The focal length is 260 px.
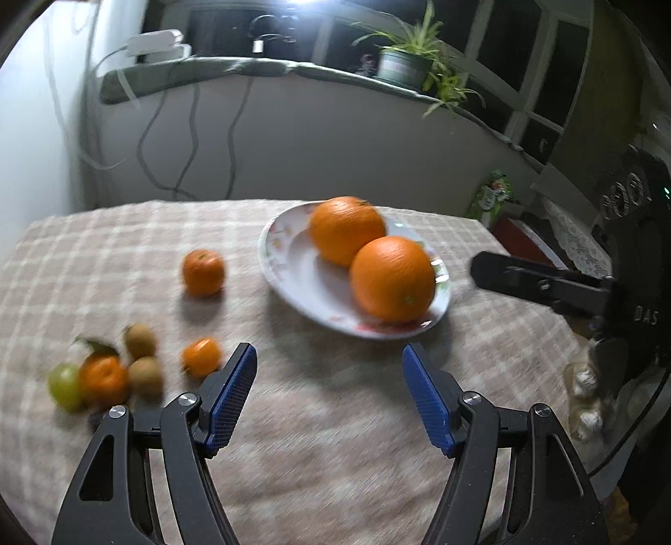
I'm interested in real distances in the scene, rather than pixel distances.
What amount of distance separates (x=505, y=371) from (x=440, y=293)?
11.0cm

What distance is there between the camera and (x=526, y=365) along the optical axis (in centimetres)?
21.6

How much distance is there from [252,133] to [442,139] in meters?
0.517

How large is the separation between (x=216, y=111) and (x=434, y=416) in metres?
0.580

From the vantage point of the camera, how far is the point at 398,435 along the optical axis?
0.148 m

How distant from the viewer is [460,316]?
253 millimetres

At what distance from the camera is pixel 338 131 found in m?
0.552

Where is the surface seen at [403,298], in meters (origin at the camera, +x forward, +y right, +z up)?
(0.167, 0.045, -0.017)

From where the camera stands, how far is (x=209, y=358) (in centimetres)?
14.6

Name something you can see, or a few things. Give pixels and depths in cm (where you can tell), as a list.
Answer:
- green fruit (65,387)
- potted plant (403,64): 50.2 cm
- leafy mandarin (103,379)
- flowered white plate (288,268): 21.8 cm

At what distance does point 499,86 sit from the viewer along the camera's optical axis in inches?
46.92

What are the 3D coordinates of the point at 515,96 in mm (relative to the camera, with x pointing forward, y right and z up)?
(1254, 1340, 1312)

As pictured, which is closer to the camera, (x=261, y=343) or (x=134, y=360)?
(x=134, y=360)

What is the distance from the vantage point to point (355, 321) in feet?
0.629

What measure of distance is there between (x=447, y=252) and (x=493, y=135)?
0.650 metres

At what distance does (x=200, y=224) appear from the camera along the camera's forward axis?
0.866 ft

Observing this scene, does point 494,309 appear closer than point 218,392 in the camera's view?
No

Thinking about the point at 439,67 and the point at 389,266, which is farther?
the point at 439,67
